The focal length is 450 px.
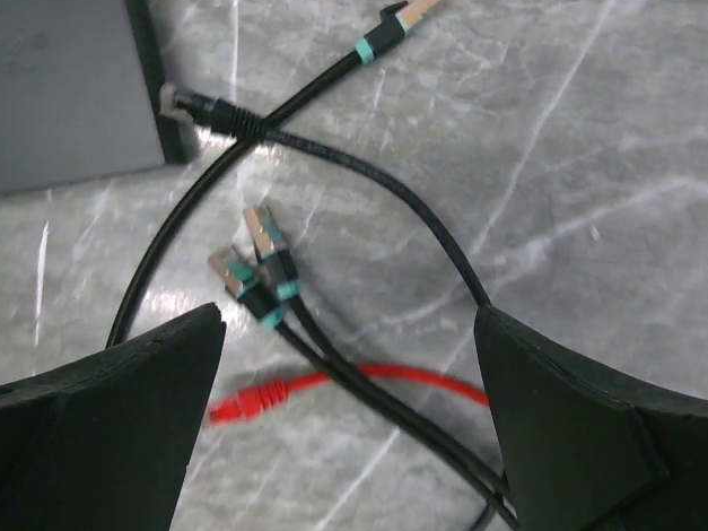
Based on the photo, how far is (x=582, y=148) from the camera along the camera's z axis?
0.205 metres

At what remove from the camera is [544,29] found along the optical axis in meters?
0.194

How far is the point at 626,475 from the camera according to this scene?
0.063 meters

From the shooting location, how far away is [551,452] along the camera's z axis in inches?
3.46

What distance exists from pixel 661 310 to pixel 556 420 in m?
0.182

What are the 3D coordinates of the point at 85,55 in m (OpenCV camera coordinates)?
(-0.103, -0.080, 0.170)

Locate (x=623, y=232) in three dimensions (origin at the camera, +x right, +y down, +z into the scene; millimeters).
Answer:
(133, -16, 214)

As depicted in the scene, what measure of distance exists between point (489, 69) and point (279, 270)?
0.428ft

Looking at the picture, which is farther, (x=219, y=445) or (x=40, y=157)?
(x=219, y=445)

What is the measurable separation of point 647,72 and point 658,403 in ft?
0.627

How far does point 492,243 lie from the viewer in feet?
0.703

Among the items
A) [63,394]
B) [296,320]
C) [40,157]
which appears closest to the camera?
[63,394]

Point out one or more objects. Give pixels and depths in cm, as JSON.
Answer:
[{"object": "teal-banded plugs", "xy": [282, 267], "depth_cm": 19.9}, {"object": "switch", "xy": [61, 84], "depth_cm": 17.2}]

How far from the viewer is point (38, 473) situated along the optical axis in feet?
0.225

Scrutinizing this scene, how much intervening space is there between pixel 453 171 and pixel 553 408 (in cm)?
14.0

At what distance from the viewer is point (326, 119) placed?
201 millimetres

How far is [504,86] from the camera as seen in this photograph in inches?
7.82

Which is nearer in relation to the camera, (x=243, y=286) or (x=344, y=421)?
(x=243, y=286)
